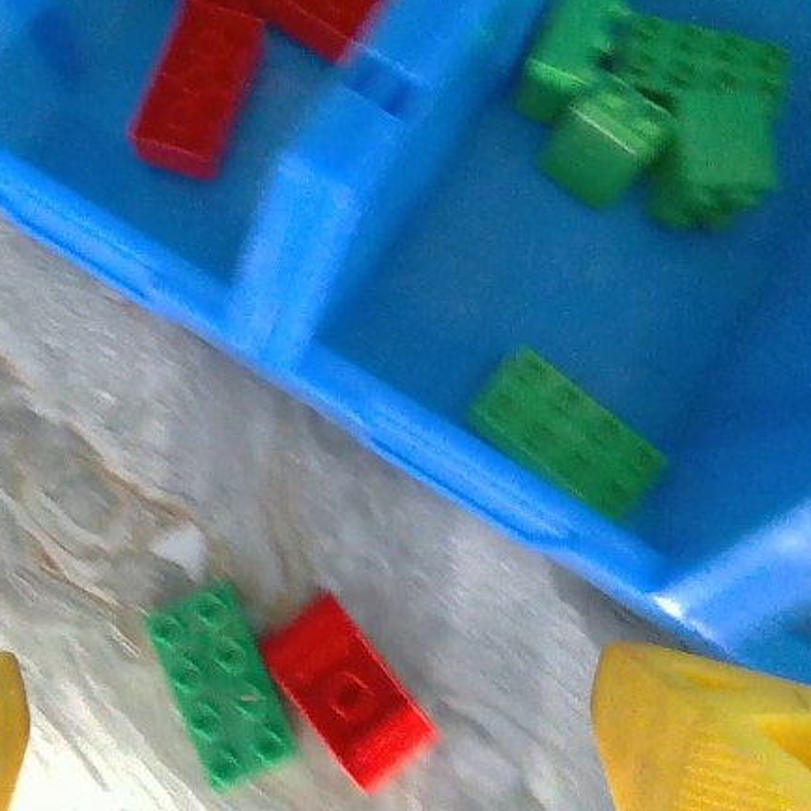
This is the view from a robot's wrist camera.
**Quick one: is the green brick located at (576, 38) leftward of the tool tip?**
nope

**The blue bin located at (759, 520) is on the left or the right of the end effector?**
Right, as far as I can tell.

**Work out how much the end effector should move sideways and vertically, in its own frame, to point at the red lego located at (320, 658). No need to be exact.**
The sideways and vertical offset from the gripper's axis to the red lego located at (320, 658) is 1 centimetre to the right and 11 centimetres down.

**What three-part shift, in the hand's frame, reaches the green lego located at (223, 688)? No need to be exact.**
Go 3 centimetres to the left, 12 centimetres down and 11 centimetres forward.

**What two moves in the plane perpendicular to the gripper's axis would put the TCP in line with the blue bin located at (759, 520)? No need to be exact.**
The sideways and vertical offset from the gripper's axis to the blue bin located at (759, 520) is 12 centimetres to the right and 3 centimetres down.

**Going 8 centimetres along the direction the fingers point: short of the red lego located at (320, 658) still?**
yep

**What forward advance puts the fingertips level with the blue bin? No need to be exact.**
9 centimetres from the fingertips.

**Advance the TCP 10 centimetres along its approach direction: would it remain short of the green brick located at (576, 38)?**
yep

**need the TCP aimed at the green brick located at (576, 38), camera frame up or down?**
The answer is up.

